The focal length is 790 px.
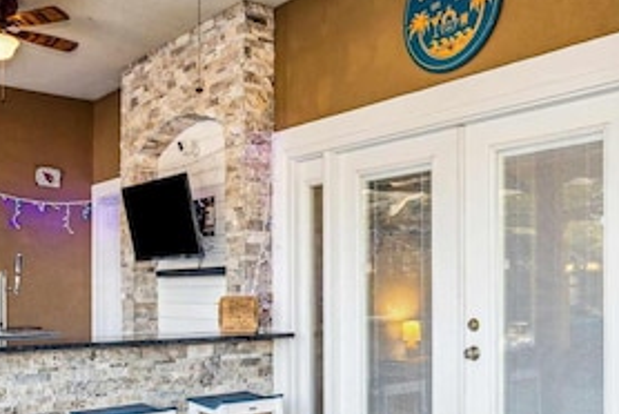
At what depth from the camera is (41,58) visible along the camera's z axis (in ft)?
19.7

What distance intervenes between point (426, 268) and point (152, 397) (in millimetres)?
1576

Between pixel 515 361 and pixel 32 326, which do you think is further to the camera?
pixel 32 326

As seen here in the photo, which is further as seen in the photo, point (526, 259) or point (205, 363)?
point (205, 363)

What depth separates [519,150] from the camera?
3509 millimetres

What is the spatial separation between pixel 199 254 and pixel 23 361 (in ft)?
5.87

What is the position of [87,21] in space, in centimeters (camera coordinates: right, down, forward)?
(-142, -118, 523)

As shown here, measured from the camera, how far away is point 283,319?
4.68 meters

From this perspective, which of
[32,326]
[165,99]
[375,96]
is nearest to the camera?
[375,96]

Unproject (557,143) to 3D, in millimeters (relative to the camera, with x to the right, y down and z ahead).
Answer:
(1047, -260, 3352)

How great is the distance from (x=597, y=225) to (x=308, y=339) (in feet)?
6.46

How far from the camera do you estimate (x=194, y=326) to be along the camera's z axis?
564 cm

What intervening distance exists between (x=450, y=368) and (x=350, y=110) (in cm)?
149

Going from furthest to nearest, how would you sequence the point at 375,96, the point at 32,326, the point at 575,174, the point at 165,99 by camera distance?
the point at 32,326, the point at 165,99, the point at 375,96, the point at 575,174

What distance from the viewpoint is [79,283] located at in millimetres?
7164

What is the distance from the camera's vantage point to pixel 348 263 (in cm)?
437

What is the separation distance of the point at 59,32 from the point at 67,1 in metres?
0.64

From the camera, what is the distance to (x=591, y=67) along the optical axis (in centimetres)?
313

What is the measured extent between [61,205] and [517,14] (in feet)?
16.1

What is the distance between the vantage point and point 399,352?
4079 millimetres

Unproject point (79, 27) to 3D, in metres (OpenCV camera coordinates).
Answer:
(-1.51, -1.16, 5.35)

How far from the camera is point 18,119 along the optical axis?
22.9 ft
